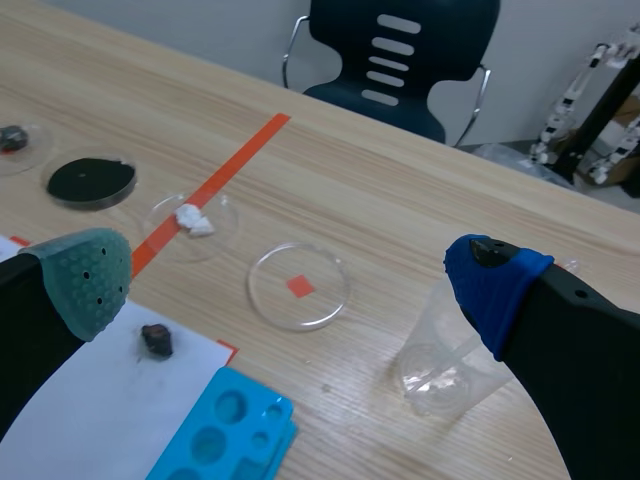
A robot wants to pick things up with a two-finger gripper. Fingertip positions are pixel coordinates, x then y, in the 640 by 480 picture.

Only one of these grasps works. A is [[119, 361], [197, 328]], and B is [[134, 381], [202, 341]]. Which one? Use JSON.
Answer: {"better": "A", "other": "slips"}

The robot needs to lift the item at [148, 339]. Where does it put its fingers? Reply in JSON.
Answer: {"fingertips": [[132, 354], [185, 333]]}

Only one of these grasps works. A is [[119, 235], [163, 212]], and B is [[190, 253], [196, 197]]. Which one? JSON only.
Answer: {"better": "B", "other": "misses"}

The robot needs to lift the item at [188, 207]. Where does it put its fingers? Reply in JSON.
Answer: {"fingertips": [[174, 236], [209, 213]]}

